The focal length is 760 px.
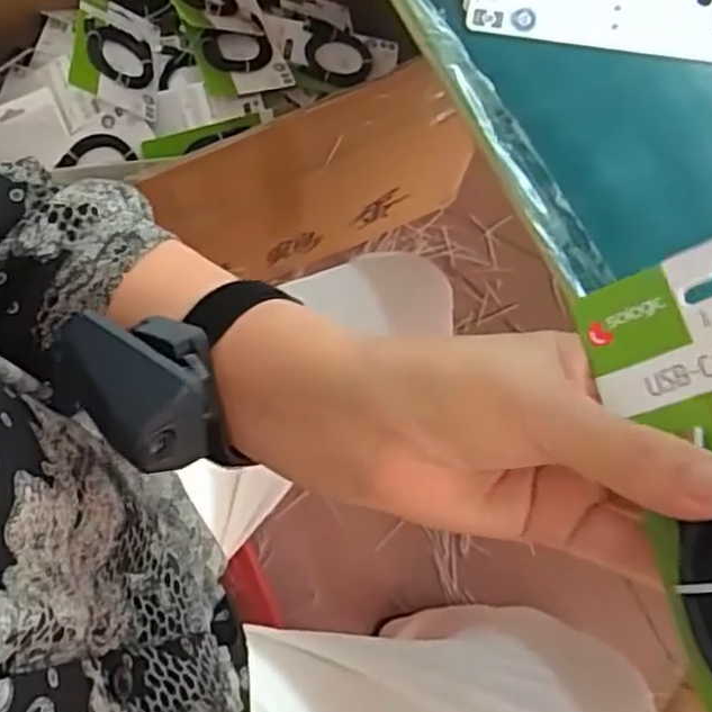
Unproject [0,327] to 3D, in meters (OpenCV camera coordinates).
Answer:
(-0.149, -0.011, 0.306)

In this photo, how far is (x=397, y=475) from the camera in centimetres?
25.7

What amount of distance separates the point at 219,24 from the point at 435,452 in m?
0.730

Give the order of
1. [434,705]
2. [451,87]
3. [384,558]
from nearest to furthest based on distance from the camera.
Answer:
1. [451,87]
2. [434,705]
3. [384,558]

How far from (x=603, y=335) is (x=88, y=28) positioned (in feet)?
2.376

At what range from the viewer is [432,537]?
112.6 cm

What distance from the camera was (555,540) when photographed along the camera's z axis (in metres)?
0.268

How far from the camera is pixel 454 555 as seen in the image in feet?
3.660

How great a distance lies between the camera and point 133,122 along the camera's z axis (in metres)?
0.784

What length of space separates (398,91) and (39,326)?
555 mm

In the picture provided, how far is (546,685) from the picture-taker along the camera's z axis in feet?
1.826

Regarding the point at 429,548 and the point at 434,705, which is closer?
the point at 434,705

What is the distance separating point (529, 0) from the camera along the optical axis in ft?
1.488

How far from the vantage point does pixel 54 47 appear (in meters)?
0.835

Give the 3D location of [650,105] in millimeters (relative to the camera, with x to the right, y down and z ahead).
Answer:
(166, -143, 443)

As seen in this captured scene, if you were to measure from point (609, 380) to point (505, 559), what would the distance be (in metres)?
0.925

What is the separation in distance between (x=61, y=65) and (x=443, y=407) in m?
0.760

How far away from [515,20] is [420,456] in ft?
1.039

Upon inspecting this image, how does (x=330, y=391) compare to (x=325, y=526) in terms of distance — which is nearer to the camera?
(x=330, y=391)

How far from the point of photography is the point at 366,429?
256 millimetres

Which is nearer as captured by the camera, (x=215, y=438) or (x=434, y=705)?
(x=215, y=438)

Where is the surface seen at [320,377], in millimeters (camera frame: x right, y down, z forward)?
(-13, 7, 260)

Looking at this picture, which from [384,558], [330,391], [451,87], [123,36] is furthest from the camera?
[384,558]
